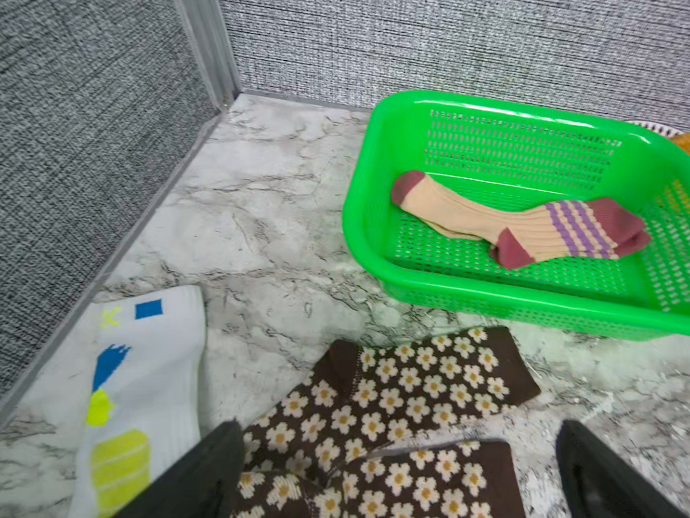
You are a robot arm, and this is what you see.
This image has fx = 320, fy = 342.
the flowered socks at <401, 399> camera distance: 281 millimeters
sensor-to-point <44, 283> distance: 361 millimeters
lens-to-point <260, 148> distance: 476 millimeters
closer: point <124, 461> or point <149, 21>: Point <124, 461>
